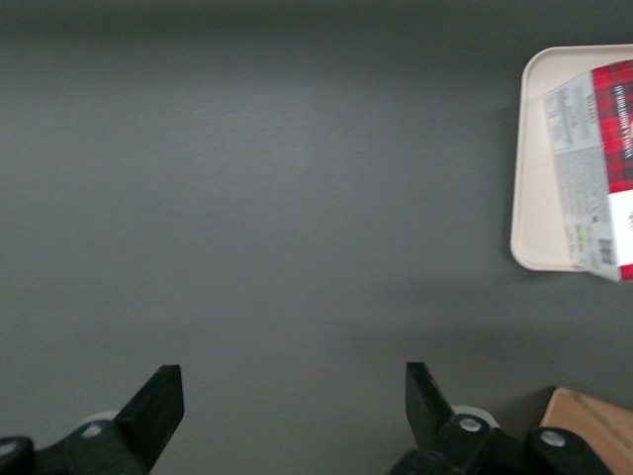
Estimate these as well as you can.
the box located at (x=598, y=158) distance from fingertips: 15in
camera depth of the tray located at (x=534, y=198): 19in
lateral gap from the fingertips to the tray located at (x=534, y=198): Right: 11in
Vertical end effector aim correction toward the tray located at (x=534, y=198) (wrist cam): Up
